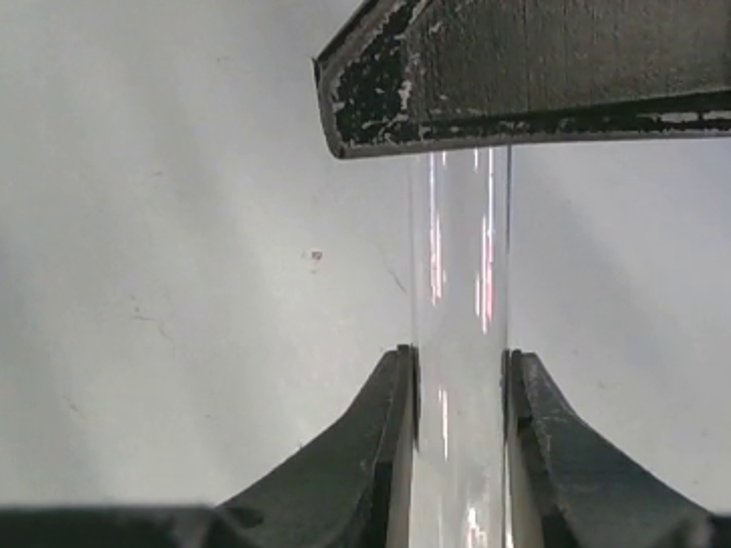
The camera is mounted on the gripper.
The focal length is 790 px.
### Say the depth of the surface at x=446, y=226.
5.4 inches.

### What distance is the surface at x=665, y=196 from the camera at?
15.1 inches.

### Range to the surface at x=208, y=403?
11.7 inches.

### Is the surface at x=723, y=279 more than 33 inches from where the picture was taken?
No.

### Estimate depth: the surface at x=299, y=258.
12.5 inches.

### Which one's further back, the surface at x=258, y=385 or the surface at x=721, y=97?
The surface at x=258, y=385.

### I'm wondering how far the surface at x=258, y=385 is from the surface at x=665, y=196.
8.8 inches.

